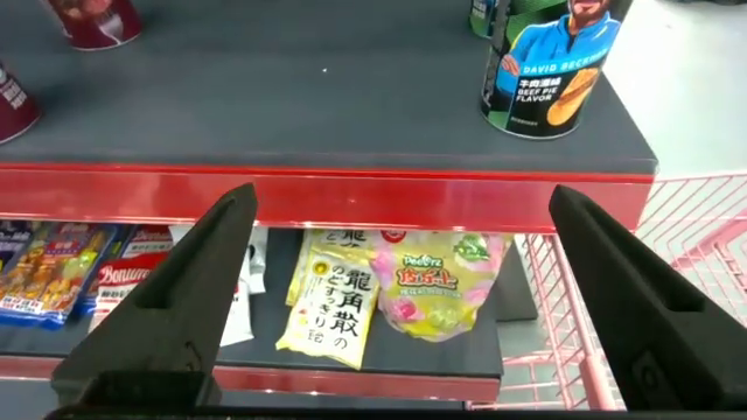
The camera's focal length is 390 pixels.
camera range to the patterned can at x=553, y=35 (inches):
7.6
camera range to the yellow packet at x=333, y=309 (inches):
23.1
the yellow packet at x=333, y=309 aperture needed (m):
0.115
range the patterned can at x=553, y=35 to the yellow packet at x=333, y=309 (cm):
48.6
